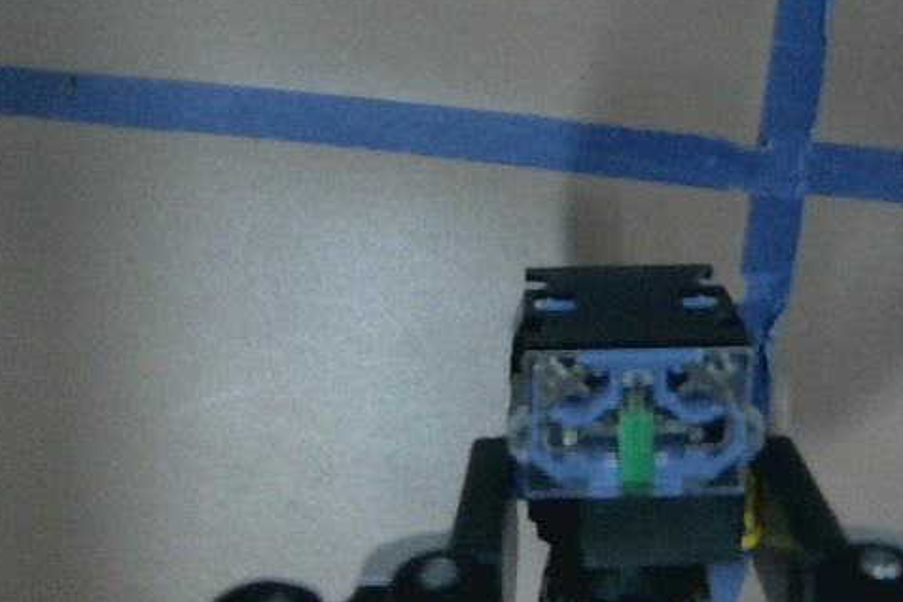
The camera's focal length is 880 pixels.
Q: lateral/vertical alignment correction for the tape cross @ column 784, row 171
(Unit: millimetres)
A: Right 28 mm, up 58 mm.
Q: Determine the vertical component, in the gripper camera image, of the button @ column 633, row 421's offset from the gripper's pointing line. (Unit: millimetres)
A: Up 22 mm.
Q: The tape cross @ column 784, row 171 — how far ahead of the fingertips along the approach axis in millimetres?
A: About 6 mm.
